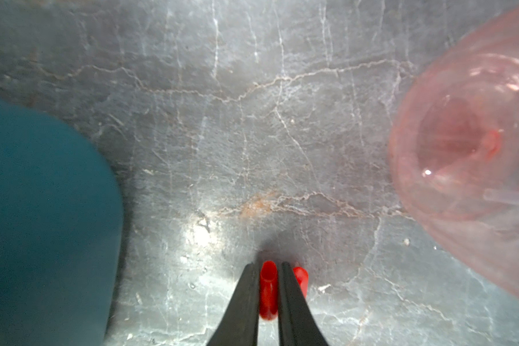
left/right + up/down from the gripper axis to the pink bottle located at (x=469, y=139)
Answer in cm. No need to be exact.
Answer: Move the gripper 9 cm right and 6 cm up.
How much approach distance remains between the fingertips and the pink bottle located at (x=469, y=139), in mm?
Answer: 20 mm ahead.
